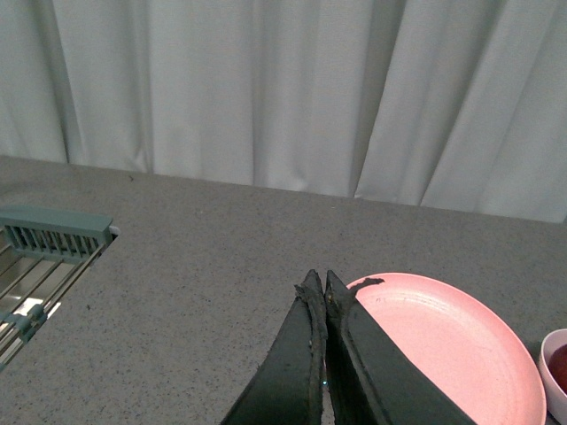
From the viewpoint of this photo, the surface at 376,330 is 7.5 cm away.
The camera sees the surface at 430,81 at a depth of 56.0 cm.
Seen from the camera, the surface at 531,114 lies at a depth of 56.8 cm.
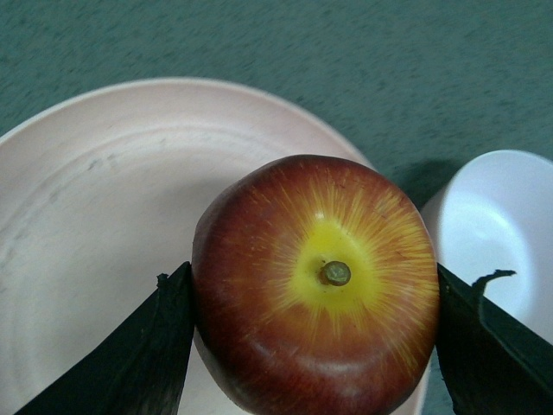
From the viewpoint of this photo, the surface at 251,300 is 8.0 cm away.
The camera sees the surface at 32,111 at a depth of 18.4 cm.
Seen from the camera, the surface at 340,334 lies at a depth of 7.8 cm.
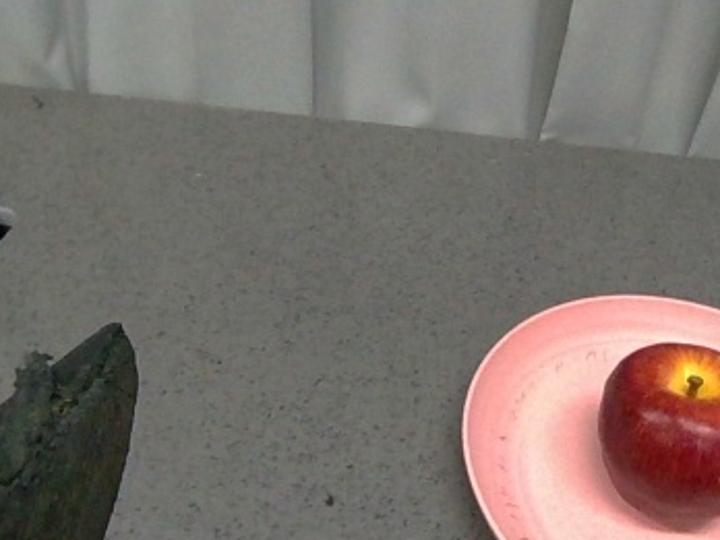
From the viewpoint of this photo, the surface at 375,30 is 68.1 cm away.
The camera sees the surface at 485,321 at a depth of 52.7 cm.
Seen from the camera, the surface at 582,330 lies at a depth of 49.0 cm.
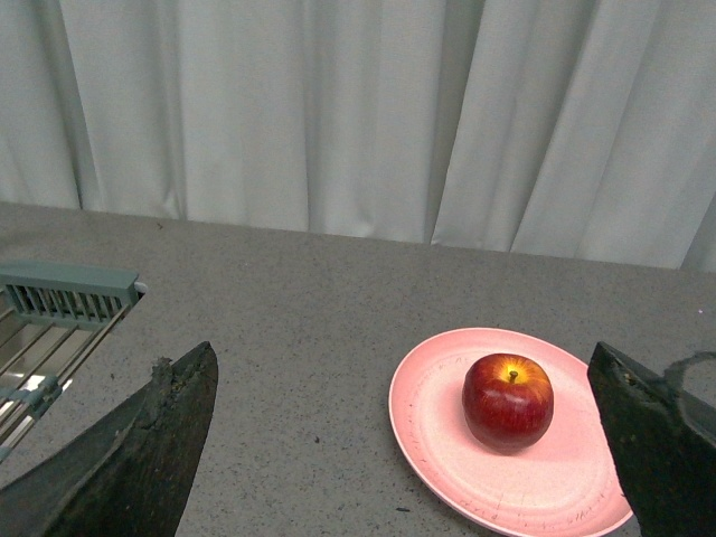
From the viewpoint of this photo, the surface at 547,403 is 36.5 cm away.
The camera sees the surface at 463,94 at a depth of 60.9 cm.
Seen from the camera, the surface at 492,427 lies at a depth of 37.0 cm.
